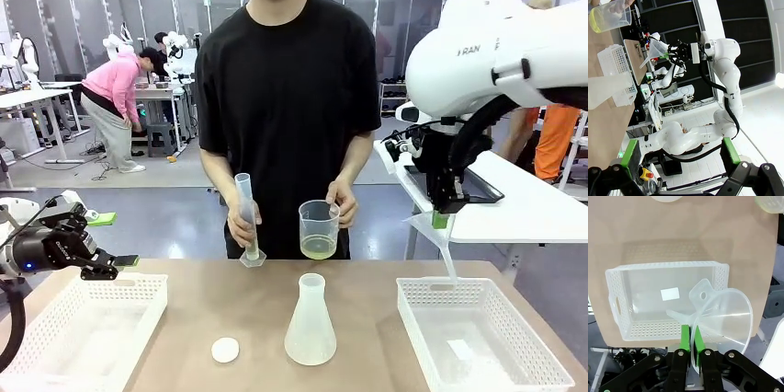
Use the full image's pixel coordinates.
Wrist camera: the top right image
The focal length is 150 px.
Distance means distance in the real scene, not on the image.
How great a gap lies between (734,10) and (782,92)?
10.190ft

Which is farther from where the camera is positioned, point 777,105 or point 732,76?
point 777,105

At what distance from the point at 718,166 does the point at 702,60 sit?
2.618 m

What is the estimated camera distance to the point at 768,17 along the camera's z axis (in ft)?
13.317

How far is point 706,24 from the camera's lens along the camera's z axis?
12.469 feet

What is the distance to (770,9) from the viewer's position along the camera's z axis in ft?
12.476

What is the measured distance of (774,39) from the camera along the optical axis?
4.303 metres

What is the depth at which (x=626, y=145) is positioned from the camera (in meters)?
0.833

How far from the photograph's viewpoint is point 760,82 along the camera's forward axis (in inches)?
196.43

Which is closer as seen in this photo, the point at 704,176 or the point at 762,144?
the point at 704,176

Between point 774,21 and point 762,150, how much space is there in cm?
416.5

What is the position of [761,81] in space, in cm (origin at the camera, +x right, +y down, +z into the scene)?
(281.2, -62.0, 498.7)

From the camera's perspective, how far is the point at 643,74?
2.199m

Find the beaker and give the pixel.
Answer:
[611,16]

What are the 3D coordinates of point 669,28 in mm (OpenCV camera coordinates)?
(-461, -1937, 3817)

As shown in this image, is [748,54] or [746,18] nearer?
[746,18]

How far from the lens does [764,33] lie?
4260 mm

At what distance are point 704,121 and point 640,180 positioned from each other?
11.378 ft
